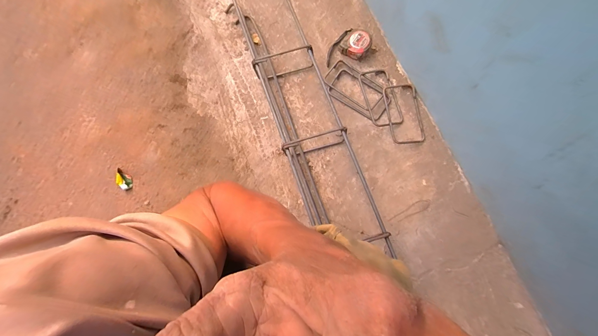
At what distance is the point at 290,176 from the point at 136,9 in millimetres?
658

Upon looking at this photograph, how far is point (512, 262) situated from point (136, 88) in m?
0.99

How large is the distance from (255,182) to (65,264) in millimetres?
501

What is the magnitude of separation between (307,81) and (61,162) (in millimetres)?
644

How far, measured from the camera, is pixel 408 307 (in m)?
0.08

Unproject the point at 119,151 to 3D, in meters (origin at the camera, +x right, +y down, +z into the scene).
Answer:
(-0.444, -0.040, 0.650)

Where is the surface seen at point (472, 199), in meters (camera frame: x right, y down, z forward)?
(0.381, 0.070, 0.577)

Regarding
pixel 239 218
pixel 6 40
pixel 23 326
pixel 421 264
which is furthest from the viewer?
pixel 6 40

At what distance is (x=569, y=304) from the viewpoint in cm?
47.9

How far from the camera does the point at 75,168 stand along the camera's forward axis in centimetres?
64.2

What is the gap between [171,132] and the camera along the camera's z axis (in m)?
0.66

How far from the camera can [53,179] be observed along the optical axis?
637mm

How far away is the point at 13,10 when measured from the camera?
0.75 metres

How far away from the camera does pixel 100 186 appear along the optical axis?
632mm

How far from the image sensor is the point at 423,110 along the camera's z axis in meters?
0.64

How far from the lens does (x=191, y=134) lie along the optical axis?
663 millimetres

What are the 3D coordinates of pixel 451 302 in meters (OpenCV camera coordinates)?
(0.324, 0.288, 0.560)

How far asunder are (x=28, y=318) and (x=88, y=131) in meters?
0.71

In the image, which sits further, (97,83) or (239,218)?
(97,83)

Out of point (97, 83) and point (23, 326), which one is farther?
point (97, 83)

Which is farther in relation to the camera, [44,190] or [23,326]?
[44,190]

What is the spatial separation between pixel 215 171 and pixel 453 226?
55.6 centimetres

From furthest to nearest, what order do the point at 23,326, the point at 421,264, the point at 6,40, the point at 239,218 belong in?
the point at 6,40, the point at 421,264, the point at 239,218, the point at 23,326
